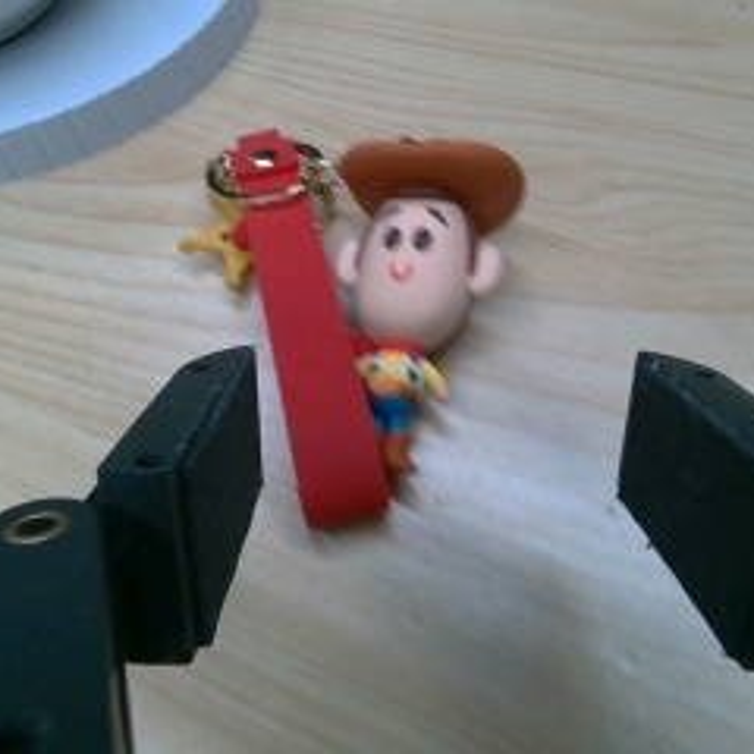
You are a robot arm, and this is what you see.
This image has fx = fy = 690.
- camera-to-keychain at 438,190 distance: 14.4 cm.
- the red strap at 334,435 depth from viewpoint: 12.8 cm.
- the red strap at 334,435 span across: 1.5 cm.
